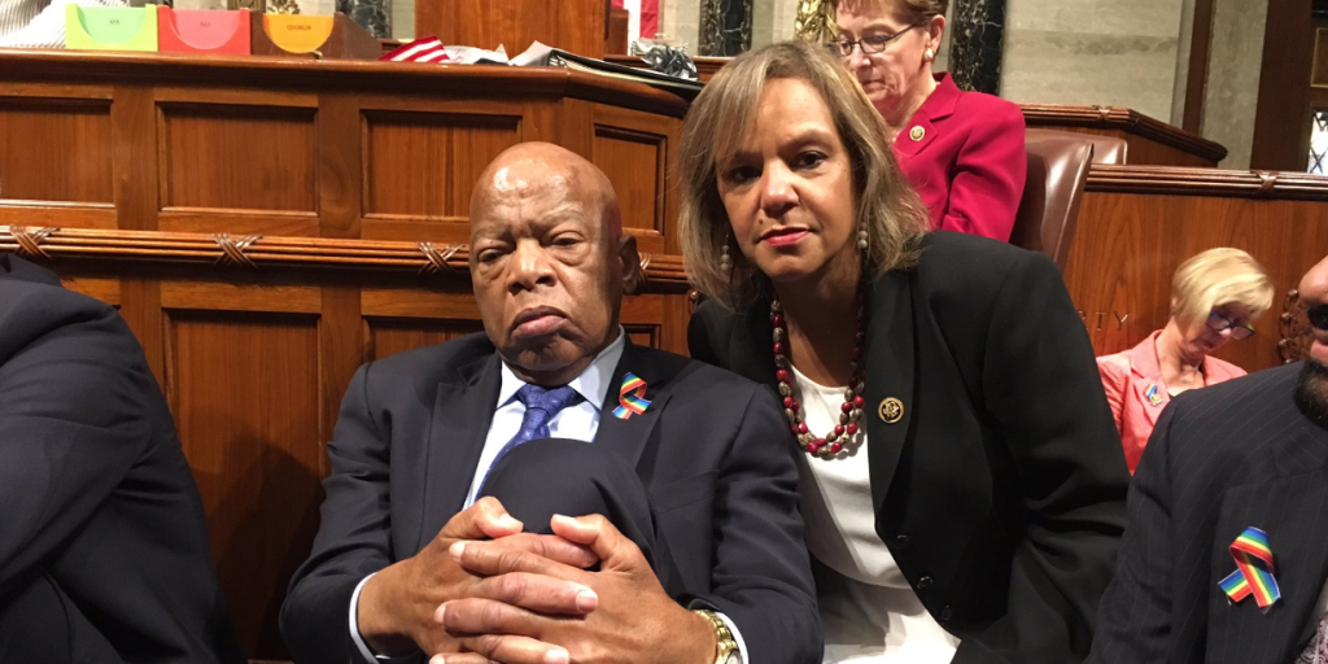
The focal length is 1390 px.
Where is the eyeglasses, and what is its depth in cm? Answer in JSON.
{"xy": [868, 43], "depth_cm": 174.1}
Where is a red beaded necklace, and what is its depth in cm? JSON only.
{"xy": [795, 407], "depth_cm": 146.5}
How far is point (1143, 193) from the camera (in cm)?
222.7
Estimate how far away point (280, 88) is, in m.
1.635
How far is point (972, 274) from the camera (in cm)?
138.8
